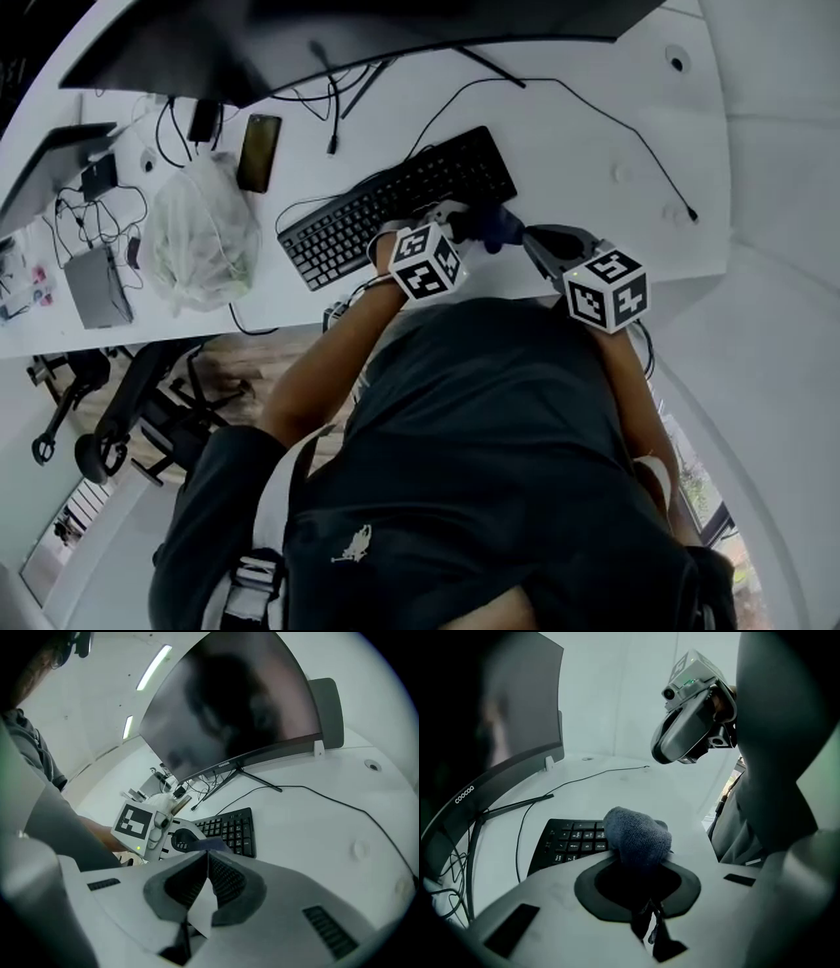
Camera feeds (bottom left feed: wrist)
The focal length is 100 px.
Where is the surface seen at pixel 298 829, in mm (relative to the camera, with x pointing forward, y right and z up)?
(163, 190, -61)

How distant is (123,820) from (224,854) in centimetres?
16.2

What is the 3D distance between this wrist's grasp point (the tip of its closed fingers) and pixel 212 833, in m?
0.17

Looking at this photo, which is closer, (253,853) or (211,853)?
(211,853)

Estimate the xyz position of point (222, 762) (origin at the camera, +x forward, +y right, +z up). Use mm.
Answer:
(335, 48, 137)

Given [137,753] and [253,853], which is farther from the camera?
[137,753]

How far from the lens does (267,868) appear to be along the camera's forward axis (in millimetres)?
60

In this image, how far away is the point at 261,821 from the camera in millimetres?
236

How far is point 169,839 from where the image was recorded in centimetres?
18.2

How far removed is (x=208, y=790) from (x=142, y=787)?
1227mm

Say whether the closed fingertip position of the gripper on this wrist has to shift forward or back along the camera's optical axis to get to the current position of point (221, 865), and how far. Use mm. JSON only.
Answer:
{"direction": "back", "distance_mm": 28}

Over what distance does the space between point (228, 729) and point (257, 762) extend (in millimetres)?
224

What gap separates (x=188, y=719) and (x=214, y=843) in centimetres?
35.7

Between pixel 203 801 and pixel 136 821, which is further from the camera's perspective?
pixel 203 801

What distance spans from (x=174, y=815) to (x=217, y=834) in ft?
1.20

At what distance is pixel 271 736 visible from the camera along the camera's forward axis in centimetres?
20.5

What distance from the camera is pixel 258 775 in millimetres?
363

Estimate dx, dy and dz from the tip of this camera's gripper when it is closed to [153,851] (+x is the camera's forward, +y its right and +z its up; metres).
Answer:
(0.048, -0.096, -0.039)

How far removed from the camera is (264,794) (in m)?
0.28

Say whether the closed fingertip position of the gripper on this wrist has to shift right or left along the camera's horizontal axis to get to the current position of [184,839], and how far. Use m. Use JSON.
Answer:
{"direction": "left", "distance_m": 0.049}

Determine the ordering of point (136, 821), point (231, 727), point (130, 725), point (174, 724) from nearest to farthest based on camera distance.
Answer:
point (136, 821) → point (231, 727) → point (174, 724) → point (130, 725)

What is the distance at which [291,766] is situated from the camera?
289mm

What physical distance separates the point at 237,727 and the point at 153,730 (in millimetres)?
350

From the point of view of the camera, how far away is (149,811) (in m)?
0.16

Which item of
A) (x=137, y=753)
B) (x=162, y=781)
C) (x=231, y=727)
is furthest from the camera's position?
(x=137, y=753)

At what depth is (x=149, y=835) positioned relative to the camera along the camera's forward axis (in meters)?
0.16

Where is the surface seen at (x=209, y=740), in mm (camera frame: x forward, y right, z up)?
(290, 2, 197)
